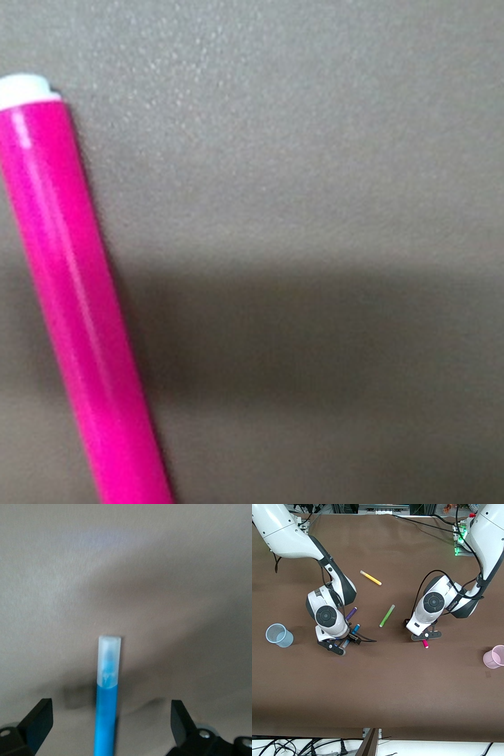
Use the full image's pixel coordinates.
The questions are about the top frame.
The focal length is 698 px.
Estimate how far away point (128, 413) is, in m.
0.147
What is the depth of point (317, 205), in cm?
14.3
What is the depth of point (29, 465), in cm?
15.8
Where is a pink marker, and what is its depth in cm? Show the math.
Position in the image: (95, 390)
Opposite edges: (64, 384), (136, 363)
Apparent size = sqrt((136 - 64)**2 + (384 - 363)**2) = 75 px
Actual size ~ 1.5 cm
Distance = focal length * actual size / apparent size = 698 * 1.5 / 75 = 14.0 cm
